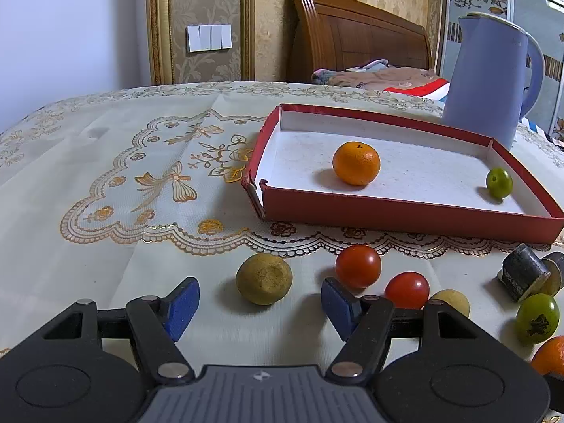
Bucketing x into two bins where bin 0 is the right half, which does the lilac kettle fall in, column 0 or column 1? Column 0
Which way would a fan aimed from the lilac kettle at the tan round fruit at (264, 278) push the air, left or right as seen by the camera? Left
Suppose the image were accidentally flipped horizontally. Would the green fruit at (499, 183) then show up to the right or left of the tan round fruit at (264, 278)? Left
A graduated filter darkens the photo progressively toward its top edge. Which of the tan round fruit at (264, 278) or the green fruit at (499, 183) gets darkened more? The green fruit
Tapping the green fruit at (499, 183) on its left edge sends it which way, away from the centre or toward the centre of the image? Away from the centre
